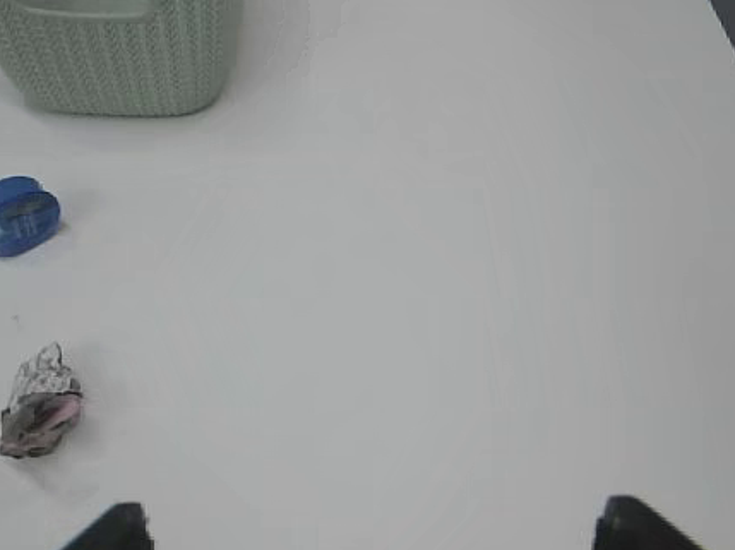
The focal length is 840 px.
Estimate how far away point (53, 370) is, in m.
0.389
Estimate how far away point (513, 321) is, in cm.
43.8
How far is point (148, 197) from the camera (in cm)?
47.7
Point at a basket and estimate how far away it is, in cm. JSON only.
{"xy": [117, 41], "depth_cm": 46.3}
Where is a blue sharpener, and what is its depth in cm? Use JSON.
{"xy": [17, 216], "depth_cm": 43.0}
